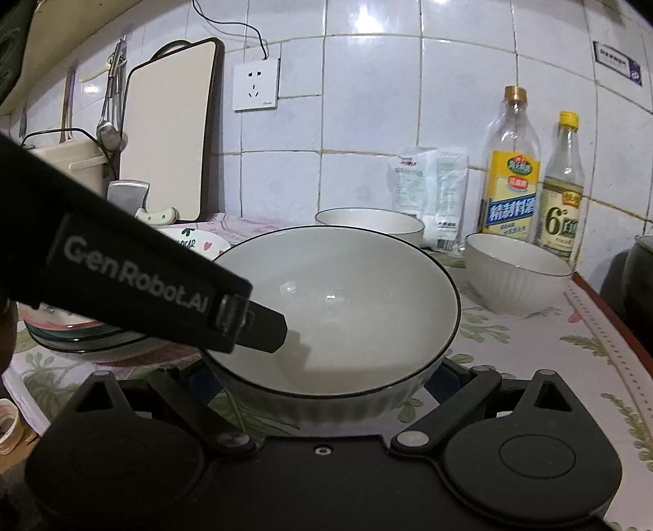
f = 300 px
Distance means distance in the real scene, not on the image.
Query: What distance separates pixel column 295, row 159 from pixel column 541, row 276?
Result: around 15.8 in
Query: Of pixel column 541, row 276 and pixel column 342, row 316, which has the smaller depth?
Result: pixel column 342, row 316
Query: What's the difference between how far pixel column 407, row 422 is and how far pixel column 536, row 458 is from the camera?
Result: around 4.2 in
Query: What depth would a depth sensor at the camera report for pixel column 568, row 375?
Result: around 6.7 in
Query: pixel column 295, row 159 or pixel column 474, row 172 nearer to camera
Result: pixel column 474, row 172
